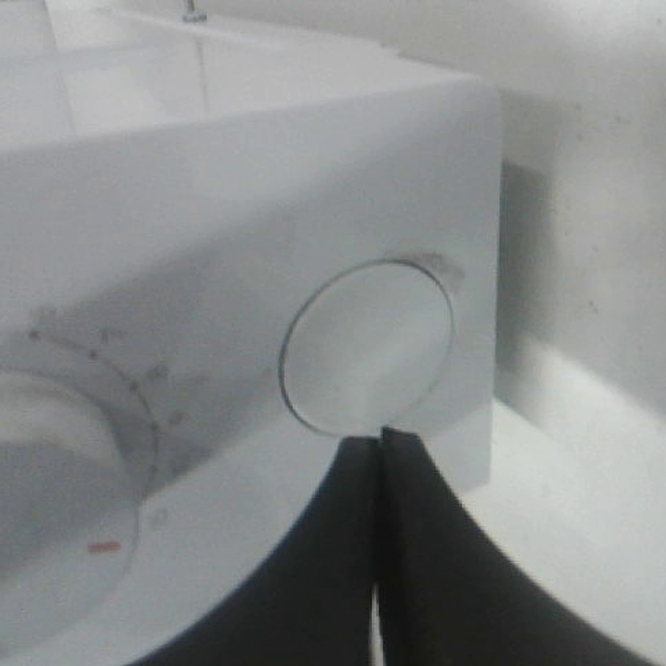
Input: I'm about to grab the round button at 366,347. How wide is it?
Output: around 1.4 in
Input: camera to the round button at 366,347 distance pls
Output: around 5.1 in
